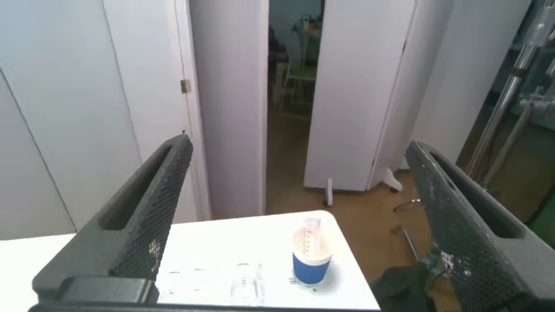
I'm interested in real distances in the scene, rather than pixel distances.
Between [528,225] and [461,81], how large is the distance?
88.6 cm

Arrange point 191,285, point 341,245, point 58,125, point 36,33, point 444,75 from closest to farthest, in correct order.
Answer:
1. point 191,285
2. point 341,245
3. point 36,33
4. point 58,125
5. point 444,75

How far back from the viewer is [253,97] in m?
1.091

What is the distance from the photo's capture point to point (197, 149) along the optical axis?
103.6 cm

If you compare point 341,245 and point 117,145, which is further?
point 117,145

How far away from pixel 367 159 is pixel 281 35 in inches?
98.55

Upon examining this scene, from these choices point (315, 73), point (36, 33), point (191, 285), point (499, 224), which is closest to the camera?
point (499, 224)

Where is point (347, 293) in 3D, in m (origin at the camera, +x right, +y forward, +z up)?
(0.128, 0.496, -0.239)

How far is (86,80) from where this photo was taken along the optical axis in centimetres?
108.6

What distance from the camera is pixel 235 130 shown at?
1.214 metres

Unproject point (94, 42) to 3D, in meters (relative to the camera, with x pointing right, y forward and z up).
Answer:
(-0.664, 1.025, 0.426)

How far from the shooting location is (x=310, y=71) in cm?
275.4

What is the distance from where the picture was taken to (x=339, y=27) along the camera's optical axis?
126.9 cm

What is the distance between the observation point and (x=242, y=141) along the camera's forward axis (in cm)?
123.1

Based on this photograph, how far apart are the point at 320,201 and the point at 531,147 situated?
2.140 metres

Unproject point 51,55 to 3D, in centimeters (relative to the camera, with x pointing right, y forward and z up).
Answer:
(-82.2, 102.2, 38.1)

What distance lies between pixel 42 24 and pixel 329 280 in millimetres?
1234

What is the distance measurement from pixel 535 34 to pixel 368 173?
3.444 ft

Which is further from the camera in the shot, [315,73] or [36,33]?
[315,73]

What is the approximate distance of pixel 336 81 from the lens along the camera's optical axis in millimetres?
1416

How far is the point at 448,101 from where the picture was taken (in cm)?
175.6

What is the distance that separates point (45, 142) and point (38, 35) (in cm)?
44.1
